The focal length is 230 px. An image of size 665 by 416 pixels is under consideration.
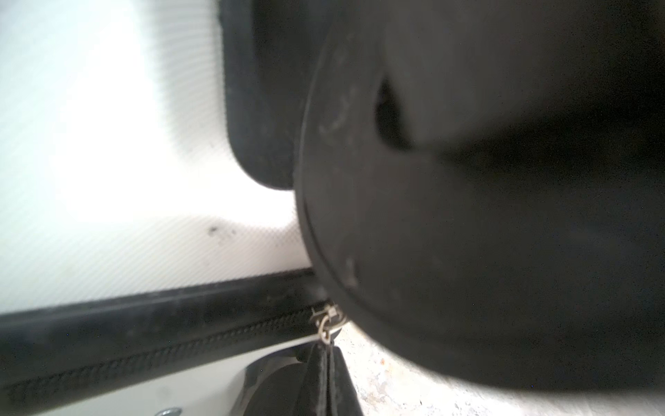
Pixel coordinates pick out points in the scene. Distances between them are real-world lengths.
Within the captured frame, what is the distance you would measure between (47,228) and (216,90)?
0.048 m

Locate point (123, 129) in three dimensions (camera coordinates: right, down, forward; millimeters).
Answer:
(-43, -19, 51)

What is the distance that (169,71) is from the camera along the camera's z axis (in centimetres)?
5.0

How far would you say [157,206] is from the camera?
0.197 feet

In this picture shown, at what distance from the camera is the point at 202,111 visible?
5.7 centimetres

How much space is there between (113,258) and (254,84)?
0.056 meters

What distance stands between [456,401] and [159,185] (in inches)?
9.24

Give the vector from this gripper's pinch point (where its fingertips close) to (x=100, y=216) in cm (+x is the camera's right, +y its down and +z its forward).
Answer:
(-5.2, -5.2, -3.9)

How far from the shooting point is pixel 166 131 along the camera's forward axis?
0.055m

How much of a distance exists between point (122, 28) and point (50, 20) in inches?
0.43

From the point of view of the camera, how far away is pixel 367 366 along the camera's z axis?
7.33 inches

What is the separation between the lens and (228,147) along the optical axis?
64 millimetres

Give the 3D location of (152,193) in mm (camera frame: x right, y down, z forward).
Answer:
(-42, -6, 58)

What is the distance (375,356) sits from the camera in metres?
0.194

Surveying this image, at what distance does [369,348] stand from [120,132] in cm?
20.8

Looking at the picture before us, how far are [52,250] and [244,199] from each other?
4.5 cm

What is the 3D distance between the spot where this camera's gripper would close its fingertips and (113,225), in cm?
8.0

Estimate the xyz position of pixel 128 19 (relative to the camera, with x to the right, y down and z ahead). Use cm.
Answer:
(-3.7, -3.6, 4.4)

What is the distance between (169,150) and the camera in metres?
0.057

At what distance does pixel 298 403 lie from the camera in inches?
2.46
